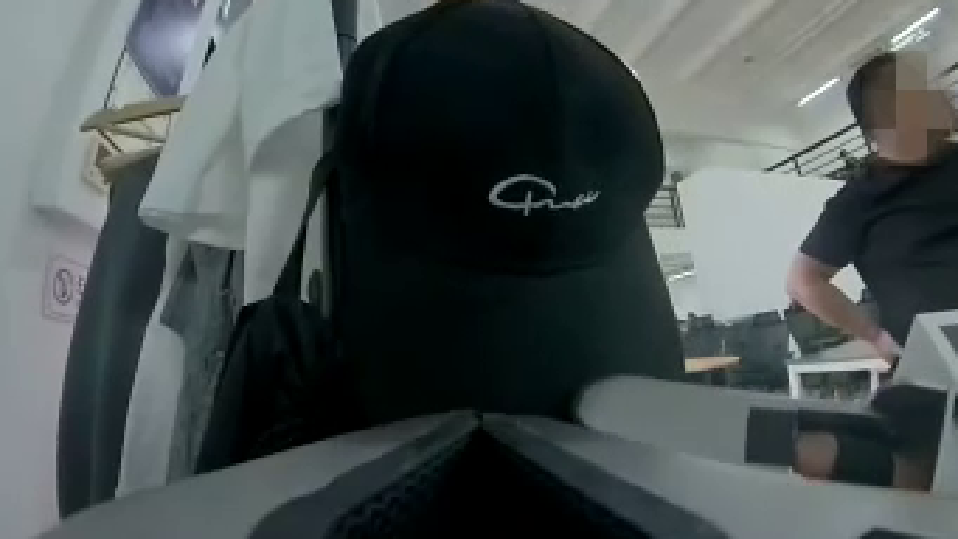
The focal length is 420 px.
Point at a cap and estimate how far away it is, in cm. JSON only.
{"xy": [501, 158], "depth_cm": 17.7}
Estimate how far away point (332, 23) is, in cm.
29.5
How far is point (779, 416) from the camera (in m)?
0.11
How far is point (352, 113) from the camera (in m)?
0.20
